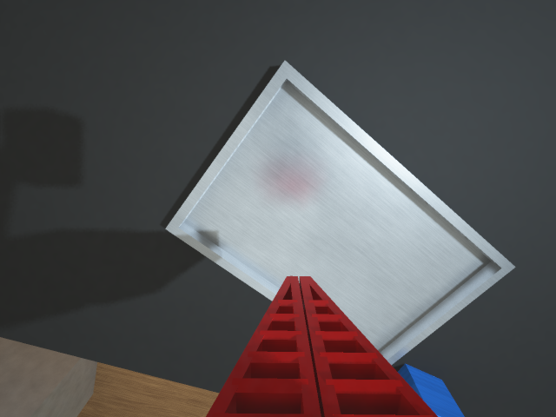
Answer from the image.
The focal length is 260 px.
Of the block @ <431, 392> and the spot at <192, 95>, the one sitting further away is the block @ <431, 392>.
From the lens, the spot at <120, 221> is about two hundred millimetres away.
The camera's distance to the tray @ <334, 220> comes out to one hundred ninety-two millimetres.
